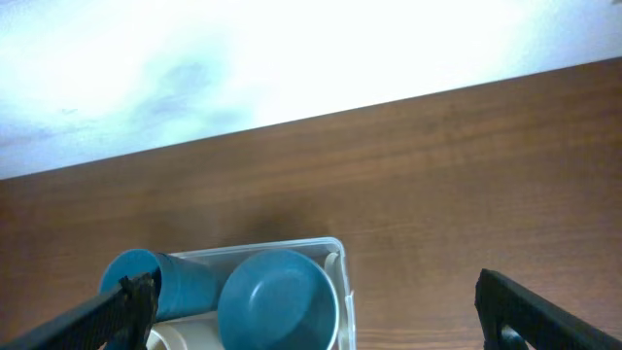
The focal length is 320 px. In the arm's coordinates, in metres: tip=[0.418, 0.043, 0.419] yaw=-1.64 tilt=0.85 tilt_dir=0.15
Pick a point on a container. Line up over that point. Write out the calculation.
Container: at (325, 249)
Spot straight below the gripper: (378, 303)
Gap right in the picture ≈ -0.065 m
Gap up in the picture ≈ 0.071 m
Picture right, in the arm's axes = (cos(yaw), sin(yaw)) = (cos(-1.64), sin(-1.64)) = (-0.069, -0.998)
Picture up, in the arm's axes = (-sin(yaw), cos(yaw)) = (0.998, -0.069)
Move = gap right · picture right + gap up · picture up = -0.065 · (-0.069, -0.998) + 0.071 · (0.998, -0.069) = (0.075, 0.060) m
Target = tip + move = (0.418, 0.043) + (0.075, 0.060) = (0.493, 0.103) m
Distance to move = √(0.075² + 0.060²) = 0.096 m
Lined up before the move (within 0.02 m)? 0.096 ≥ 0.02, so no
